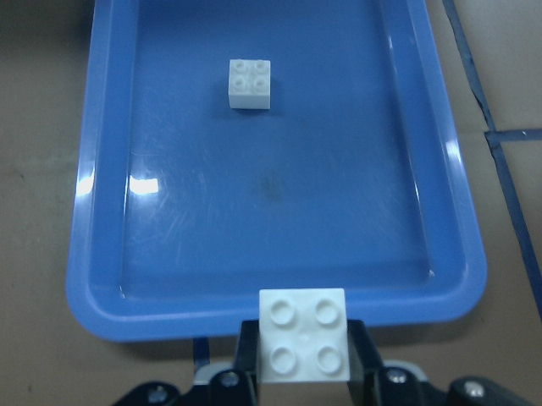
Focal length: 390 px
**Quick one: is the loose white block at (x=250, y=84) under 20 millimetres wide? Reply YES or NO.**
NO

**Which would the camera see as farther away: the held white block at (x=304, y=334) or the loose white block at (x=250, y=84)?**
The loose white block.

